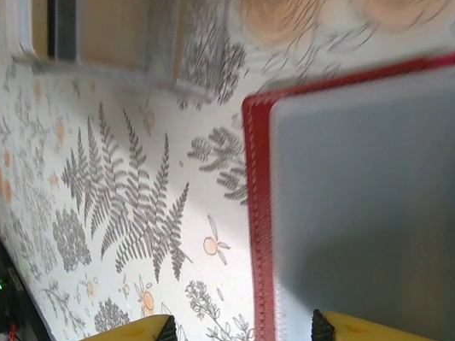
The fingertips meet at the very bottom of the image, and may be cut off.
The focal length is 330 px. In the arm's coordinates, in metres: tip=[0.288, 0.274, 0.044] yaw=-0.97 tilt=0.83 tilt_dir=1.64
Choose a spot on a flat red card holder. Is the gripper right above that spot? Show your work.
Flat red card holder: at (259, 253)
Going straight down, the gripper lands at: (294, 304)
Gap right in the picture ~ -0.017 m
Gap up in the picture ~ 0.014 m
Picture right, in the arm's axes = (cos(yaw), sin(yaw)) = (cos(-0.97), sin(-0.97)) = (0.565, -0.825)
Picture up, in the arm's axes = (-sin(yaw), cos(yaw)) = (0.825, 0.565)
Move = gap right * picture right + gap up * picture up = -0.017 * (0.565, -0.825) + 0.014 * (0.825, 0.565) = (0.002, 0.022) m
New position = tip + move = (0.288, 0.274) + (0.002, 0.022) = (0.290, 0.296) m
Length of the move = sqrt(0.002**2 + 0.022**2) = 0.022 m
Lined up (within 0.02 m)? 0.022 >= 0.02, so no
